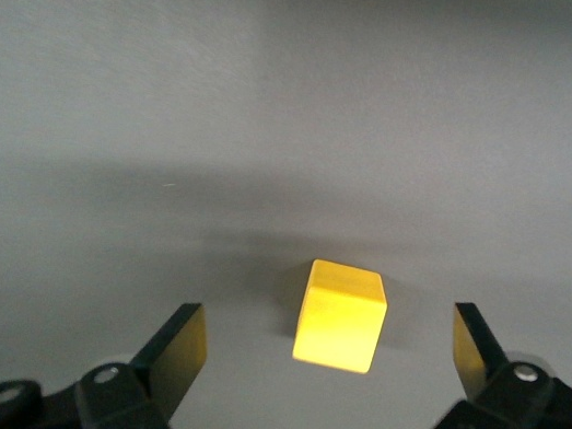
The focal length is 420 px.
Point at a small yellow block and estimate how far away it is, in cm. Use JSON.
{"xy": [343, 305], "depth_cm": 26.2}
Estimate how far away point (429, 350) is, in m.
0.32
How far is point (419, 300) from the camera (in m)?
0.32
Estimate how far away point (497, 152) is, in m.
0.30
